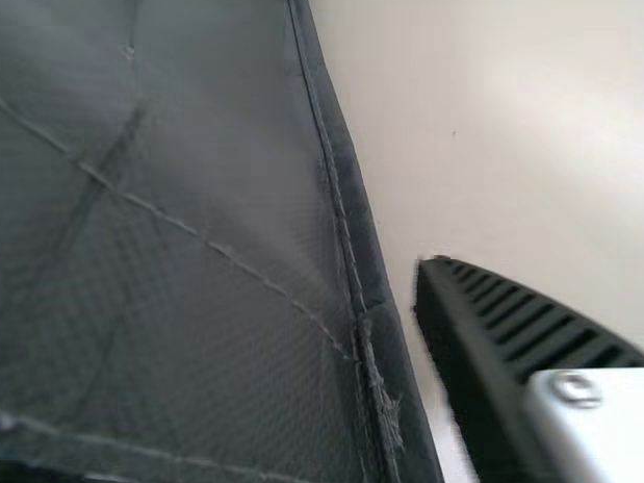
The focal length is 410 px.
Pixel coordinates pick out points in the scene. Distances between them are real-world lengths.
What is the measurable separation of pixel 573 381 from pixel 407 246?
0.364ft

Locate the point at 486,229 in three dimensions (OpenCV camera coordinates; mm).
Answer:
(63, -5, 158)

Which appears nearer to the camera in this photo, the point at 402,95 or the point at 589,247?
the point at 589,247

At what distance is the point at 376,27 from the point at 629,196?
155 millimetres

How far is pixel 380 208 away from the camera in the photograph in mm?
184

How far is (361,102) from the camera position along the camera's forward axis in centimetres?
21.1

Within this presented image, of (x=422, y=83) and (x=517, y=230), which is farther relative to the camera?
(x=422, y=83)

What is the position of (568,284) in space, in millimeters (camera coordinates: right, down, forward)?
(83, 14, 137)

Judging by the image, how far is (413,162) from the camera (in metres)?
0.185

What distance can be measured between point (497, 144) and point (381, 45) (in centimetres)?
9.3

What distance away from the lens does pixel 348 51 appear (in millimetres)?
228

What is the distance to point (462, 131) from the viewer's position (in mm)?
178

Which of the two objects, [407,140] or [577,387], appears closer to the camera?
[577,387]

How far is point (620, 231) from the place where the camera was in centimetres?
13.5

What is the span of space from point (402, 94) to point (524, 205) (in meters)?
0.085

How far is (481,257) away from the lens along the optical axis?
0.507 ft

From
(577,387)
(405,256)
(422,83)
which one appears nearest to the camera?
(577,387)

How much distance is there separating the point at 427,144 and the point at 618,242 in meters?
0.084

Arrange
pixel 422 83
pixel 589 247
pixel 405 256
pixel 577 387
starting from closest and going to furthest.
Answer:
pixel 577 387
pixel 589 247
pixel 405 256
pixel 422 83

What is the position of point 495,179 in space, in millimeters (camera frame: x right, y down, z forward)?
(69, -25, 163)

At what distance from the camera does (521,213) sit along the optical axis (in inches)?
6.01

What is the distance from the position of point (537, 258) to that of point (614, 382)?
0.294 ft

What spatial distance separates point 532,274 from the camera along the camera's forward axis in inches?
5.65
